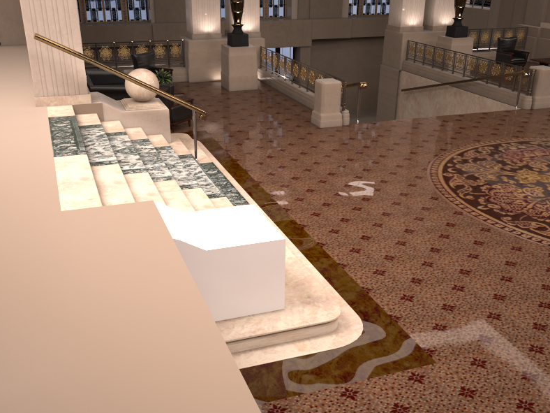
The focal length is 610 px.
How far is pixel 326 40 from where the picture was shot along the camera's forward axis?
24.1 meters

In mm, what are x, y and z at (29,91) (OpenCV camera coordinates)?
(-3748, -1749, 9558)

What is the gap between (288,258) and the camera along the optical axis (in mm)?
6144

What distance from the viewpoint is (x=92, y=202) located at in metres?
5.30

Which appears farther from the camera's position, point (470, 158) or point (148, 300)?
point (470, 158)

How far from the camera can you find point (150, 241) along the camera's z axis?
458cm

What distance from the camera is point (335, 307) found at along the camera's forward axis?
529cm

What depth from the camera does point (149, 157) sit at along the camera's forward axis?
7.79 metres

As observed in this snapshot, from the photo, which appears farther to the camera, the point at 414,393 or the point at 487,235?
the point at 487,235

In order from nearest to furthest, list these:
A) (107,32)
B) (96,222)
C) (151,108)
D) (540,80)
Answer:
(96,222) < (151,108) < (540,80) < (107,32)

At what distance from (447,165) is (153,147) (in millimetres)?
4454

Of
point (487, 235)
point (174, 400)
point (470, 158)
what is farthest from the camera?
point (470, 158)

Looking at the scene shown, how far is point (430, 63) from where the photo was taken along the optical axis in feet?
57.7

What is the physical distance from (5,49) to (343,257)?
10309mm

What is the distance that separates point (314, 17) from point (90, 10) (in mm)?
7944

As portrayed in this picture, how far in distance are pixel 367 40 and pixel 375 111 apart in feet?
9.38

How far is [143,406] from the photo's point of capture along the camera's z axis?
2.86m

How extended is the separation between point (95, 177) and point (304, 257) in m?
2.31

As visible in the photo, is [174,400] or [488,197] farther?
[488,197]

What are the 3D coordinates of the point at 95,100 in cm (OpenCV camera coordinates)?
(-258, -150, 897)

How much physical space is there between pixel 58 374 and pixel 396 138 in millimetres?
8698

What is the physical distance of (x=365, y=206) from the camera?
7.88 m

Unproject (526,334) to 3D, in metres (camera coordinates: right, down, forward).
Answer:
(2.15, 1.09, 5.18)
